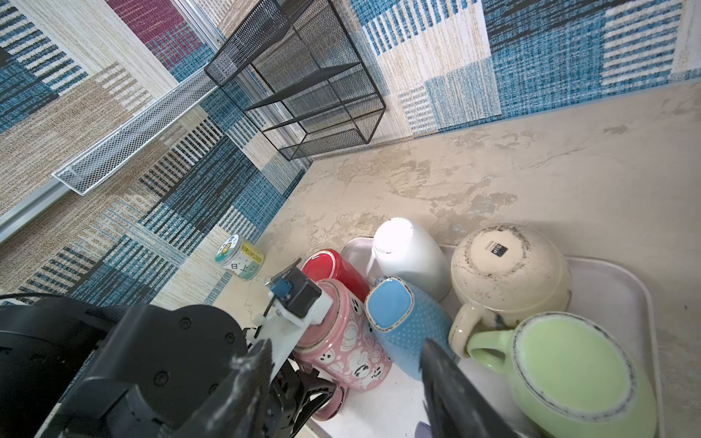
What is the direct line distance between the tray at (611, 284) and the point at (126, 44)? 96.6 cm
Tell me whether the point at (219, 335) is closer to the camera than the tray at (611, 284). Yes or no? yes
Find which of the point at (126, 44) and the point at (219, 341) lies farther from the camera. I think the point at (126, 44).
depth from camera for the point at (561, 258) Maybe 21.7 cm.
